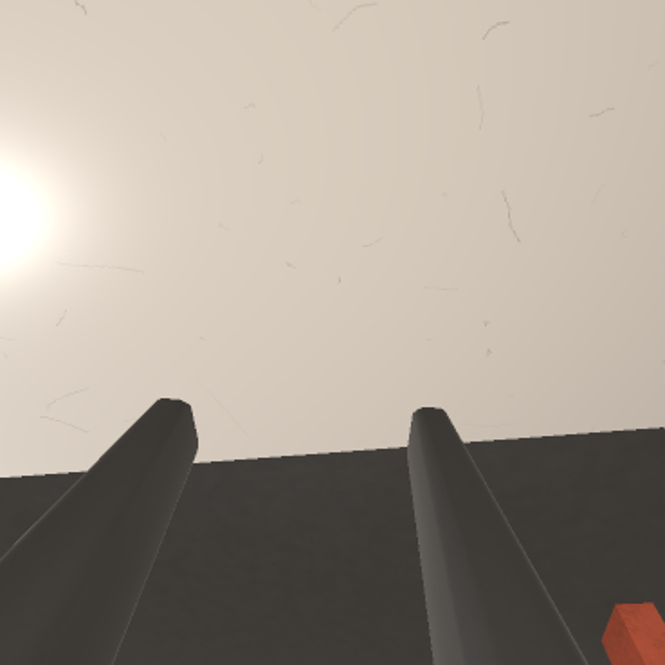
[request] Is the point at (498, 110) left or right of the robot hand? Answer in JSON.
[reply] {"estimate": "right"}
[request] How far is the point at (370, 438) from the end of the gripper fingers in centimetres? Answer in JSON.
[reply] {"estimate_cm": 6.7}
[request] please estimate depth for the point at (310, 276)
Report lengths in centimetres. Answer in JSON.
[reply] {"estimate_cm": 13.0}
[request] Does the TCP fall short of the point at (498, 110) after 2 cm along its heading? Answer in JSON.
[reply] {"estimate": true}
